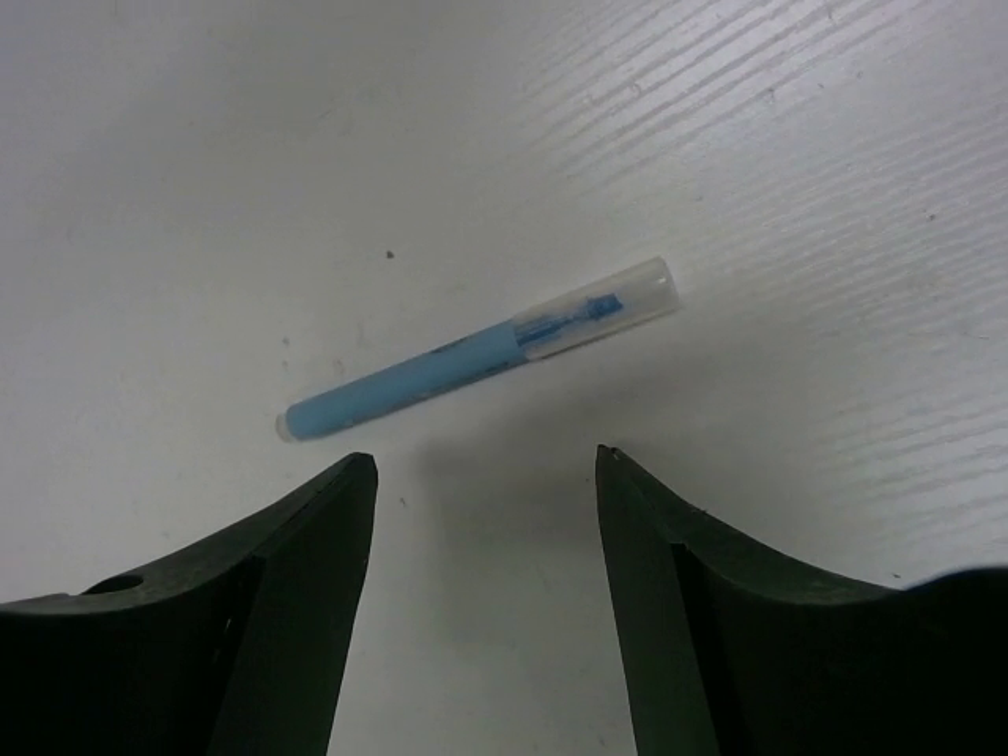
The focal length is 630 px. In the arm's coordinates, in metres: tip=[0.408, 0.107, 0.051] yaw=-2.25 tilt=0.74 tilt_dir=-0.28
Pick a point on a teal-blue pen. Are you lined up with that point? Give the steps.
Teal-blue pen: pixel (635, 295)
Where the gripper would land, going straight down: (516, 436)
Error right in the image ≈ 0.031 m
Error up in the image ≈ 0.039 m
Image right, in the arm's axes = (cos(yaw), sin(yaw)) = (cos(-2.25), sin(-2.25)) = (-0.628, -0.778)
Image up, in the arm's axes = (-sin(yaw), cos(yaw)) = (0.778, -0.628)
Move = error right × image right + error up × image up = 0.031 × (-0.628, -0.778) + 0.039 × (0.778, -0.628) = (0.011, -0.049) m
Target = tip + move = (0.408, 0.107) + (0.011, -0.049) = (0.419, 0.058) m
Distance to move = √(0.011² + (-0.049)²) = 0.050 m
Lined up (within 0.02 m)? 0.050 ≥ 0.02, so no
